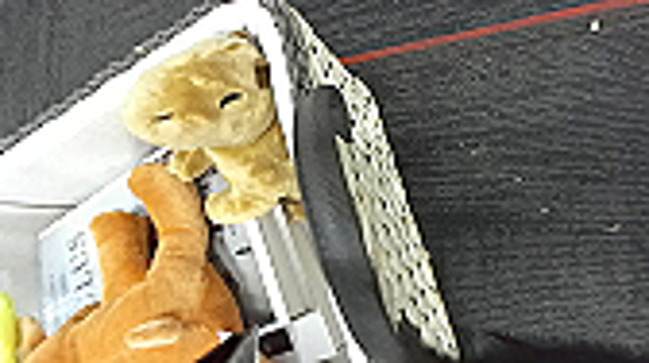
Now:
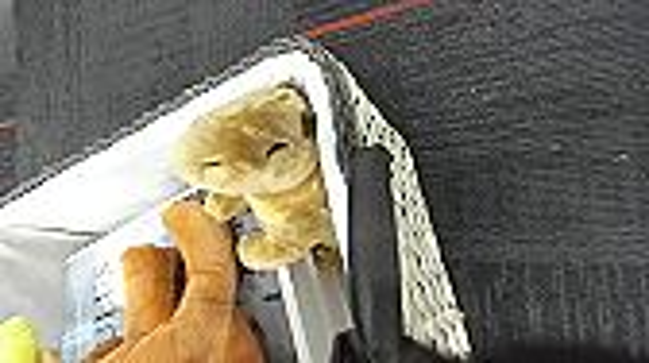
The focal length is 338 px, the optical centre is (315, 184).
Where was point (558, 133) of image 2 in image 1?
[547, 196]
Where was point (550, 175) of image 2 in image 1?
[538, 240]
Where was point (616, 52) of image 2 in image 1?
[607, 118]
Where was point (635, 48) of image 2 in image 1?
[627, 115]
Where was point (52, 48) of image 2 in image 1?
[33, 61]
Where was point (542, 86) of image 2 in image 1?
[532, 146]
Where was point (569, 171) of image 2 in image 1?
[558, 238]
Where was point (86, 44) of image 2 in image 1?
[69, 61]
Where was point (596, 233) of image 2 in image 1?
[586, 307]
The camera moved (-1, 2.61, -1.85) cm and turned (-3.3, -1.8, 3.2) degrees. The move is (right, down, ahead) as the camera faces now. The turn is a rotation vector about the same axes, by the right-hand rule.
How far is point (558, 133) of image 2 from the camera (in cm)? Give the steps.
Same point in image 1: (547, 196)
Lens distortion: small
Without the rotation = (547, 196) rotated by (3.3, 1.8, -3.2) degrees = (563, 163)
Shift in y = 163 - 133 = 30 px
Pixels from centre = 163 - 184 = -21 px
Depth = (focal length * move down - pixels from centre * move ahead) / shift = (338 * 2.61 - (-21) * (-1.85)) / 30 = (882.18 - 38.85) / 30 = 843.33 / 30 = 28.1 cm
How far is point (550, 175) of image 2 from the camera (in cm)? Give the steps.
Same point in image 1: (538, 240)
Lens distortion: small
Without the rotation = (538, 240) rotated by (3.3, 1.8, -3.2) degrees = (554, 208)
Shift in y = 208 - 175 = 33 px
Pixels from centre = 208 - 184 = 24 px
Depth = (focal length * move down - pixels from centre * move ahead) / shift = (338 * 2.61 - 24 * (-1.85)) / 33 = (882.18 - (-44.4)) / 33 = 926.58 / 33 = 28.1 cm
